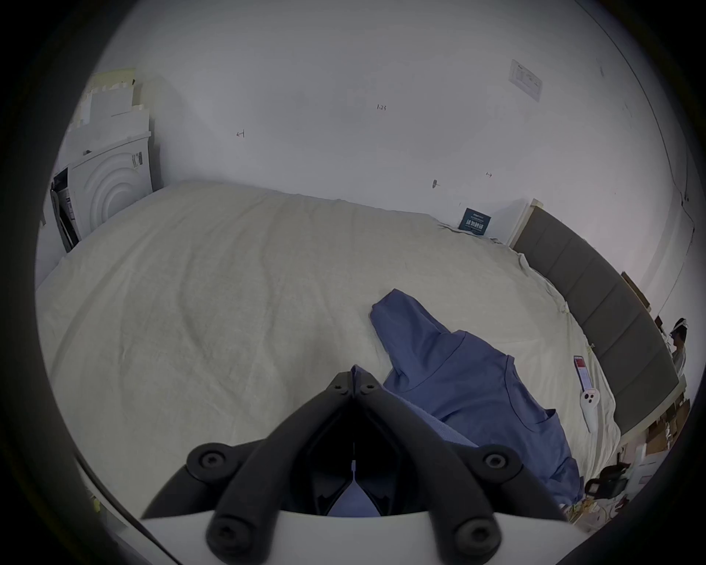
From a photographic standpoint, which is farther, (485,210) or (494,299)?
(485,210)

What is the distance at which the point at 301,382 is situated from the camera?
0.268 m

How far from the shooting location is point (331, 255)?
51.7cm

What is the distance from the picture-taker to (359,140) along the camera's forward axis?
78.7 centimetres

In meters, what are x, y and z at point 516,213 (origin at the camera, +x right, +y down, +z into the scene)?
(0.943, -0.404, 0.924)

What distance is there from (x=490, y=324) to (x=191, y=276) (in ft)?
2.277

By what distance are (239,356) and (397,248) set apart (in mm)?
511

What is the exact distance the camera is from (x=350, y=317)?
1.238ft

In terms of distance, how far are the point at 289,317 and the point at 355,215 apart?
54.4 cm

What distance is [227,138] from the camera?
748mm

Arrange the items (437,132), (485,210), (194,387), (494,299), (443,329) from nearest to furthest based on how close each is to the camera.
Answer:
(194,387) < (443,329) < (494,299) < (437,132) < (485,210)

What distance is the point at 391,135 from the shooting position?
0.766m

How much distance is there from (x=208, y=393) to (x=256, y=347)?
0.104 meters

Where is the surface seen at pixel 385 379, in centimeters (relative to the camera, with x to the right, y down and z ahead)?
(4.9, 15.0, 29.9)

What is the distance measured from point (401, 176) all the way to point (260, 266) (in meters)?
0.777

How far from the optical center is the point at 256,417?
21.4 cm

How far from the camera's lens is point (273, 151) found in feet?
2.666

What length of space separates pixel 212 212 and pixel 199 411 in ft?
2.063

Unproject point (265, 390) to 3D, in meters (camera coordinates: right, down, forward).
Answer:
(-0.121, 0.148, 0.245)

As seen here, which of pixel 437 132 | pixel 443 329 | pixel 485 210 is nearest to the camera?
pixel 443 329

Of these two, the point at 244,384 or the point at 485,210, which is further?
the point at 485,210

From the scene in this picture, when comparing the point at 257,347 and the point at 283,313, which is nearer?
the point at 257,347

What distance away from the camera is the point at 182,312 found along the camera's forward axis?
0.290m
